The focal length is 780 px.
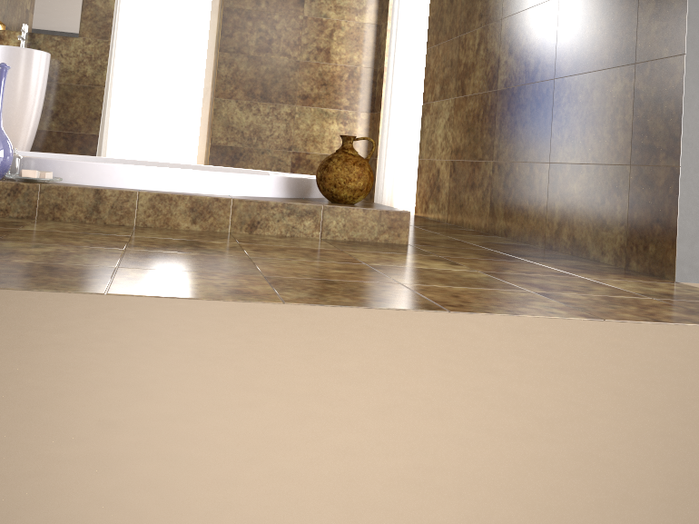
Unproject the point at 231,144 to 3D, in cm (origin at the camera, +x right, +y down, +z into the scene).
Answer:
(-91, -88, 593)

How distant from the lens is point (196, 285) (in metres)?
1.64

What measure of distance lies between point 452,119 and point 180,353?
3582mm

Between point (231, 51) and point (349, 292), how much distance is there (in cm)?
452

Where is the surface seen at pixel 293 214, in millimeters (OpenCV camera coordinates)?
(-203, -171, 2877)

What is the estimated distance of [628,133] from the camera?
2777 mm

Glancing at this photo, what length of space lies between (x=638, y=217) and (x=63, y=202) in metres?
1.96

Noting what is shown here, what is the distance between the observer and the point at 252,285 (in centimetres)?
171

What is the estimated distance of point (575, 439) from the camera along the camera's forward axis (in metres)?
0.91

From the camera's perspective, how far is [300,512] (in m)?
0.66

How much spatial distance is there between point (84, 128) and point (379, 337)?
4912 millimetres

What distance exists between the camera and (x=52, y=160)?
2835 millimetres

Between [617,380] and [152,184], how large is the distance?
2059mm

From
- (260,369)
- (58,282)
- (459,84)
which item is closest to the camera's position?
(260,369)

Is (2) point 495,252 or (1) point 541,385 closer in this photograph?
(1) point 541,385

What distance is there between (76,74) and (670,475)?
5.54 meters

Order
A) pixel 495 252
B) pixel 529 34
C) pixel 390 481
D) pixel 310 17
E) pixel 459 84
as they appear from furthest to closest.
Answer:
1. pixel 310 17
2. pixel 459 84
3. pixel 529 34
4. pixel 495 252
5. pixel 390 481

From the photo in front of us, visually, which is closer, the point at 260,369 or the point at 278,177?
the point at 260,369

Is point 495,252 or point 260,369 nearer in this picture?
point 260,369

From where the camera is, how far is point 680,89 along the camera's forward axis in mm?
2496

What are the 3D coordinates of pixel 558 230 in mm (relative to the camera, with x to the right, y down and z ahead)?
(845, -135, 3263)

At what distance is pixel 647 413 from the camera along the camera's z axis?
40.9 inches

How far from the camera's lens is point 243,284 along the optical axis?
171 cm
